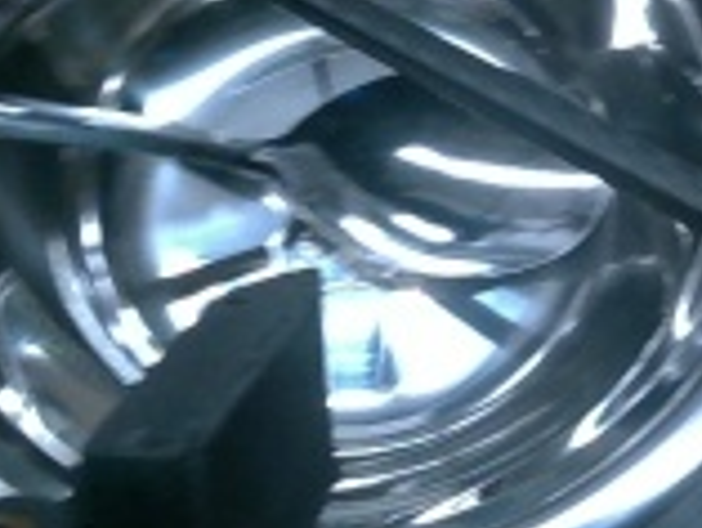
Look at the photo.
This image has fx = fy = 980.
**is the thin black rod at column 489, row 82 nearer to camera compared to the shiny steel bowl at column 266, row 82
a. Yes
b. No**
a

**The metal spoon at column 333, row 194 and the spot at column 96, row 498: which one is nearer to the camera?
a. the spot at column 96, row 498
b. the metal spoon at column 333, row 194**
a

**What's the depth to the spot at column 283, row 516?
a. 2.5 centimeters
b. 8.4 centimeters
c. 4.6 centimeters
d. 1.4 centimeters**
b

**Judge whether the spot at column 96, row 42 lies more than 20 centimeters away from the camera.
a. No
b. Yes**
a

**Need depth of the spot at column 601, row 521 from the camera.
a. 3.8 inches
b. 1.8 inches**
a

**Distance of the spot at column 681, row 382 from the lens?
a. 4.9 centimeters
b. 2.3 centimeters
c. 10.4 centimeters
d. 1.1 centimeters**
c

